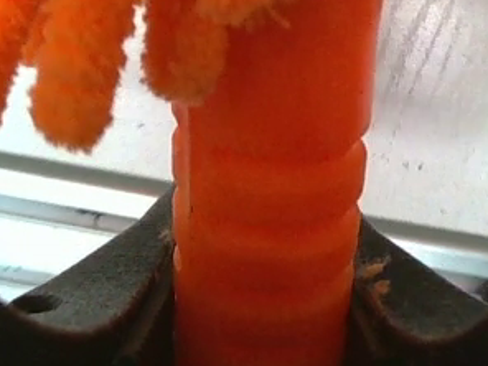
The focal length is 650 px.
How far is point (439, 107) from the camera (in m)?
0.174
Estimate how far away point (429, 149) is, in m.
0.181
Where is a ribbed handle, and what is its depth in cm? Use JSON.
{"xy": [267, 155], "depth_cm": 7.7}
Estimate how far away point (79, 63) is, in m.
0.062
